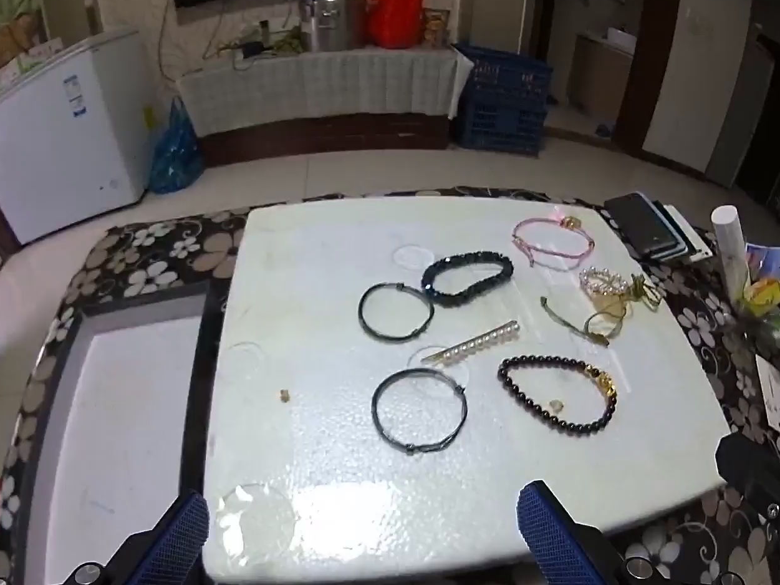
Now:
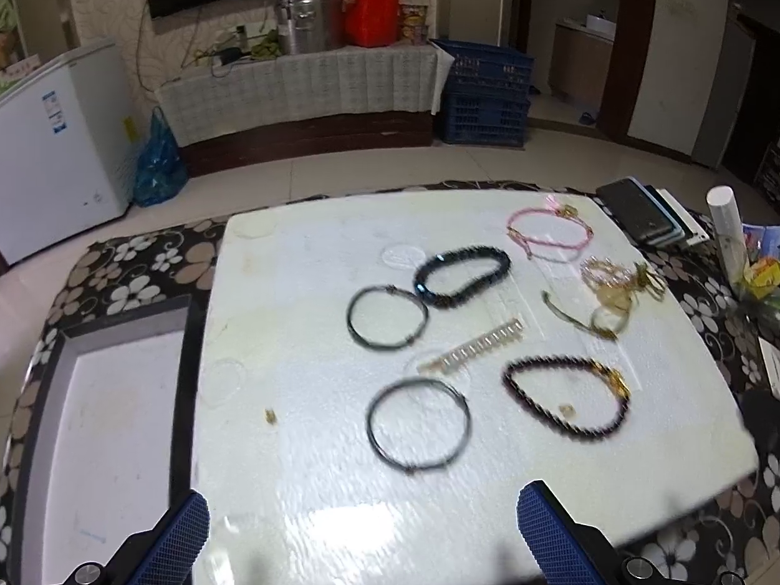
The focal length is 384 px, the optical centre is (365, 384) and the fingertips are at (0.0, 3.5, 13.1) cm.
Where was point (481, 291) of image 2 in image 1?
[484, 292]
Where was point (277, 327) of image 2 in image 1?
[294, 316]
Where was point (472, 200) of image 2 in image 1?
[481, 207]
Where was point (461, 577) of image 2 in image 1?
[452, 552]
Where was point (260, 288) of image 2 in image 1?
[278, 279]
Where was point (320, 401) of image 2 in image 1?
[331, 385]
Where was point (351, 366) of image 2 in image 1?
[360, 354]
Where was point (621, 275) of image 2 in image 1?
[618, 286]
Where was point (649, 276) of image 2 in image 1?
[645, 288]
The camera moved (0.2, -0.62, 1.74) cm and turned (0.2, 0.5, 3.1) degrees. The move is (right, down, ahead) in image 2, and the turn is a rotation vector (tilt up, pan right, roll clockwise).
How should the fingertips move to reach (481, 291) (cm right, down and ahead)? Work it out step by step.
Same point in image 1: (484, 292)
Lens distortion: small
Corrected for the turn = (484, 292) rotated by (-0.2, -0.5, -3.1) degrees = (475, 287)
Shift in x = 475 - 481 = -6 px, too small to triangulate
Depth by eye: about 22.1 cm
Right of the camera: about 7.0 cm
Down from the camera: about -5.6 cm
From the fingertips = (right, down, depth) - fingertips = (7.0, -5.6, 22.1) - (0.0, 3.5, 13.1) = (7.0, -9.1, 9.0) cm
Between the fingers? no
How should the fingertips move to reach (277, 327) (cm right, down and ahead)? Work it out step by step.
Same point in image 1: (294, 316)
Lens distortion: small
Corrected for the turn = (294, 316) rotated by (-0.2, -0.5, -3.1) degrees = (287, 321)
Shift in x = 287 - 277 = 10 px
Pixels from centre = 287 - 365 = -78 px
Depth = (focal length * move right - pixels from centre * move ahead) / shift = (384 * 0.2 - (-78) * 1.74) / 10 = (76.8 - (-135.72)) / 10 = 212.52 / 10 = 21.3 cm
Right of the camera = (x - centre x) * depth / focal length = (277 - 365) * 21.3 / 384 = -4.9 cm
Down from the camera = (y - centre y) * depth / focal length = (327 - 384) * 21.3 / 384 = -3.2 cm
From the fingertips = (right, down, depth) - fingertips = (-4.9, -3.2, 21.3) - (0.0, 3.5, 13.1) = (-4.9, -6.7, 8.2) cm
Between the fingers? no
